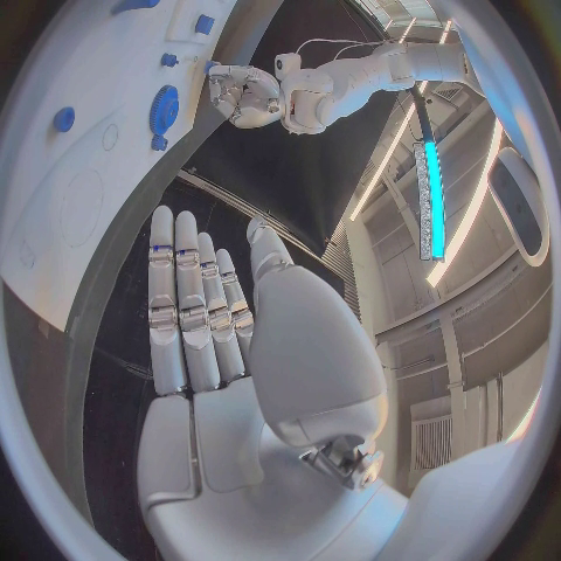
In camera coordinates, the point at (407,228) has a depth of 222.6 centimetres.
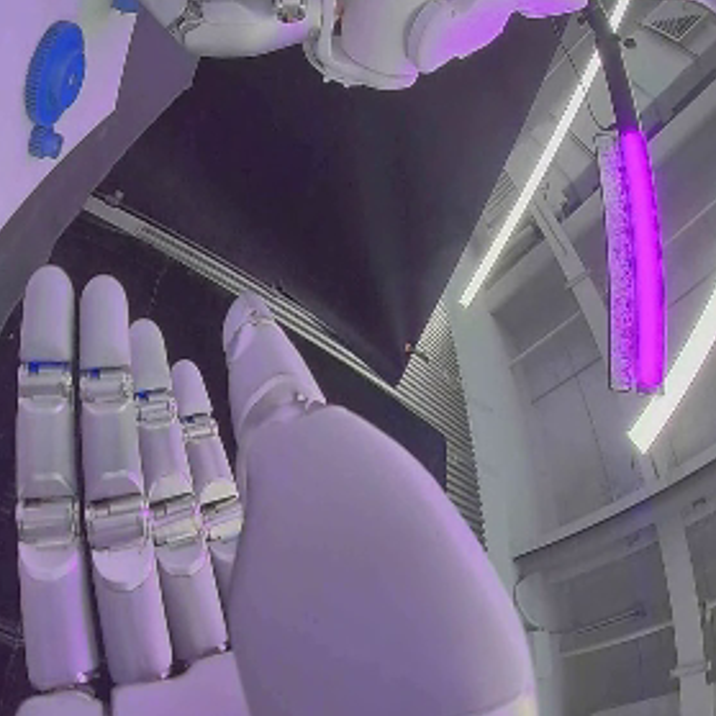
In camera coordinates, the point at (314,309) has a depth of 132.2 centimetres.
